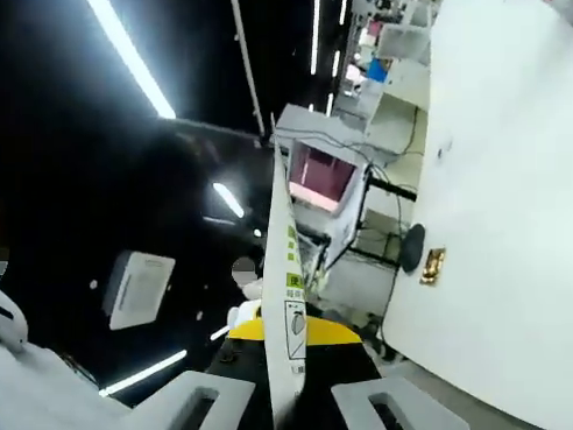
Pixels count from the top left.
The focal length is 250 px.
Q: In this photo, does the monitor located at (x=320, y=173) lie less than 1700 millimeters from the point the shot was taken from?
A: Yes
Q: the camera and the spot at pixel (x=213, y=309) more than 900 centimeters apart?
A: No
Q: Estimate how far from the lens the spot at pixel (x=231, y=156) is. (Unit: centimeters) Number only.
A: 76.3
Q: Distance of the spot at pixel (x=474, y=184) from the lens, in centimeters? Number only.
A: 28.5
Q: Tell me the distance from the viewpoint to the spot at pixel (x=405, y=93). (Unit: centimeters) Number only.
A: 238.5
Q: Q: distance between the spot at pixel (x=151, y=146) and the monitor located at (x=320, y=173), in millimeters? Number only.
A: 2078
